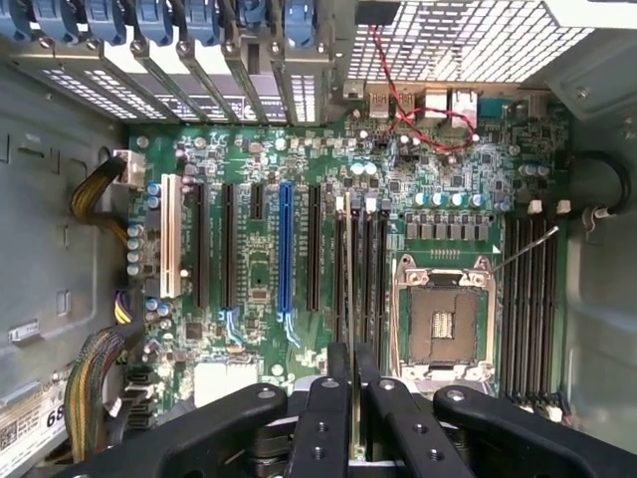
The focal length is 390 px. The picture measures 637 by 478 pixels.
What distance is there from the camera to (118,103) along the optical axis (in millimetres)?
234

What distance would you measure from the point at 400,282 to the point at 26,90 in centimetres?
24.7

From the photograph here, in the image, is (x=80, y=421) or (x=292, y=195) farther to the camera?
(x=292, y=195)

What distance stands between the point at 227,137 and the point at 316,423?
23.3 cm

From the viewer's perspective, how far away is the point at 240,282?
0.931ft

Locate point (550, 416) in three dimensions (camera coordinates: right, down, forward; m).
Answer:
(0.166, 0.123, 0.276)

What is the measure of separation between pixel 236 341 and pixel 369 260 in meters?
0.108

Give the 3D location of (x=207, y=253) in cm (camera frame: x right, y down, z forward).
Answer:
(-7.8, 0.7, 27.8)

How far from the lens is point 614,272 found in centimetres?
24.7

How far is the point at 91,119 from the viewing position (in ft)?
0.809

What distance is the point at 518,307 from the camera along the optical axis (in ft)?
0.932

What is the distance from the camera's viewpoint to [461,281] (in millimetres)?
285

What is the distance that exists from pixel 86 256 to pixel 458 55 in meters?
0.249

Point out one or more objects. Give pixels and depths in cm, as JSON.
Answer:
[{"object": "socket", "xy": [443, 318], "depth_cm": 28.6}]

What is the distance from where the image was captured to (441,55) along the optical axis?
0.682 feet

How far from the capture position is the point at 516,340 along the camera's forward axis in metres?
0.287
